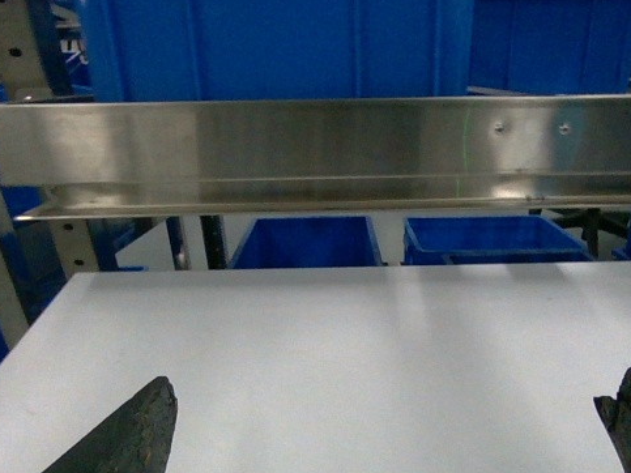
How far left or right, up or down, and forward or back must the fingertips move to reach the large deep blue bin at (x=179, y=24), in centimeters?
left: 14.5, up: 3.3, forward: 39.7

